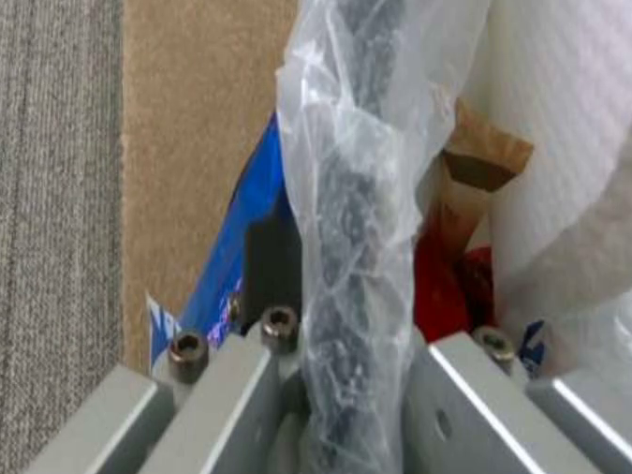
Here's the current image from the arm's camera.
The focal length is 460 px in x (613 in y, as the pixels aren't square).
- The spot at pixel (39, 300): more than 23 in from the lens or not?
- no
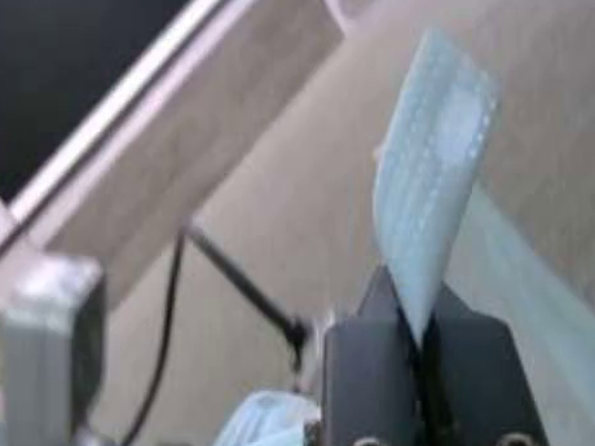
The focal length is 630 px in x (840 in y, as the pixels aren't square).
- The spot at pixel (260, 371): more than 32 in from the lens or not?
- yes
